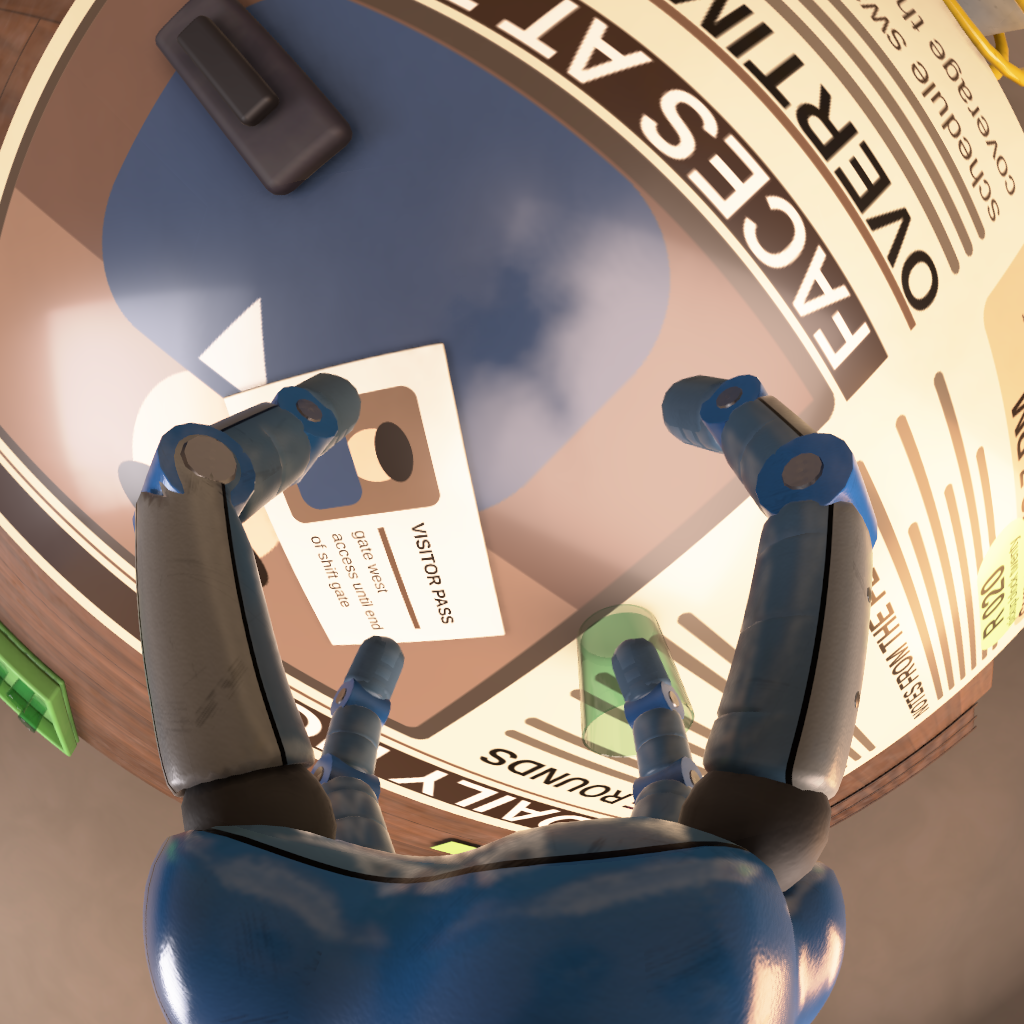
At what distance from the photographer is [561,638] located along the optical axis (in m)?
0.347

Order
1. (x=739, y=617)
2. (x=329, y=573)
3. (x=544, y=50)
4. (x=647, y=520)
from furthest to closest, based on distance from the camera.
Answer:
(x=739, y=617), (x=329, y=573), (x=647, y=520), (x=544, y=50)

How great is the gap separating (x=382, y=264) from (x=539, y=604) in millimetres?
249

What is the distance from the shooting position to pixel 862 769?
587mm

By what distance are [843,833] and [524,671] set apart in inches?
91.21

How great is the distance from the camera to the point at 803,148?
16.1 centimetres

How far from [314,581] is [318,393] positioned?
0.259 meters

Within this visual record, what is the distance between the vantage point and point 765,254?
0.653 ft

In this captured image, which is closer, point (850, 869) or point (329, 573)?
point (329, 573)

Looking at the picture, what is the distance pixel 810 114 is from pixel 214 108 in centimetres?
33.5

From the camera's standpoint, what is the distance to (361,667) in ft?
0.484

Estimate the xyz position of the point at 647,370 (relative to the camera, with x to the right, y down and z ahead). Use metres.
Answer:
(0.077, -0.080, 0.239)

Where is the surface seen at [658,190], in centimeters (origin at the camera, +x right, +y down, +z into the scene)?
(7.7, -16.9, 18.6)

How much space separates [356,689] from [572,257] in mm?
222

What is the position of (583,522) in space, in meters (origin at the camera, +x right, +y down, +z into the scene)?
(0.046, 0.007, 0.291)

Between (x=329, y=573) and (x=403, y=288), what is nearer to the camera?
(x=403, y=288)

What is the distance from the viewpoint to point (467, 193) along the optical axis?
19.0cm

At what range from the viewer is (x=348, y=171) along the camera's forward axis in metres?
0.181

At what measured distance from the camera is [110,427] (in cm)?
25.0

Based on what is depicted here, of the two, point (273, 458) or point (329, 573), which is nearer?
point (273, 458)

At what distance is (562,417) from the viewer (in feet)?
0.836

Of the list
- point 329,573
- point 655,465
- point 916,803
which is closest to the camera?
point 655,465

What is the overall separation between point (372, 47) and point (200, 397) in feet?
0.788
